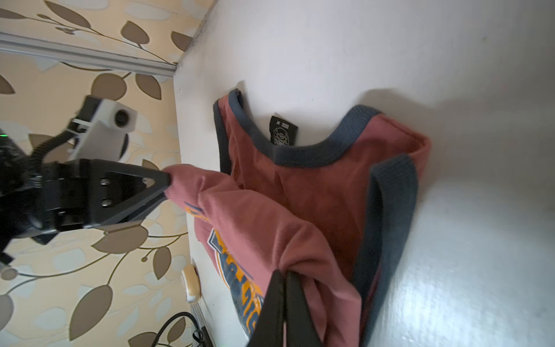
### Is point (509, 104) nearer to the point the photo was taken from than point (220, 316)? Yes or no?
yes

### quick q: point (141, 45) farther from cam than point (88, 275)? Yes or no?
no

### I want to know how far point (220, 316) is from point (141, 45). I need it in inches.
26.4 inches

### please estimate depth for point (116, 311)
I need it in inches.
26.0 inches

### Which is closer: point (147, 22), point (203, 28)?
point (203, 28)

### Determine the distance from point (203, 28) to point (509, 104). I need it in inches.
15.6 inches

